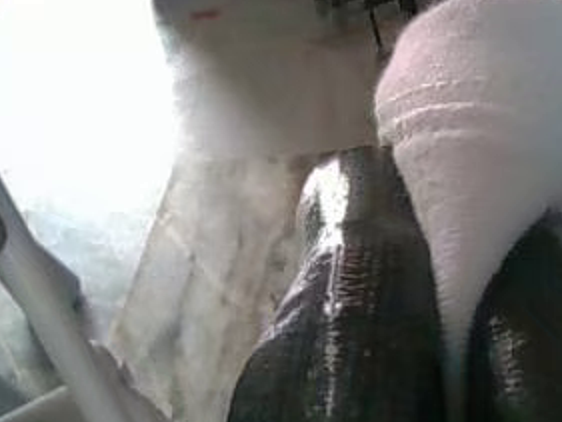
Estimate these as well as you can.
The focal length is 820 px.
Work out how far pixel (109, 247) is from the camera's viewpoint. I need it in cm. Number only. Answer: 121.3
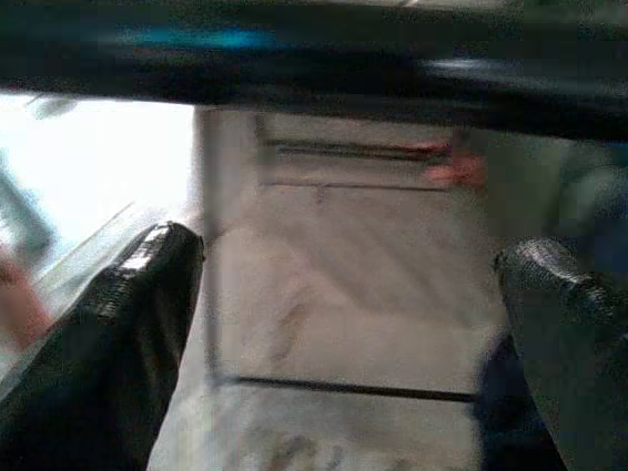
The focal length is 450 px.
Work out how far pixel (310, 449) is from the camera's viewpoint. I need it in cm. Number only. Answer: 82.3
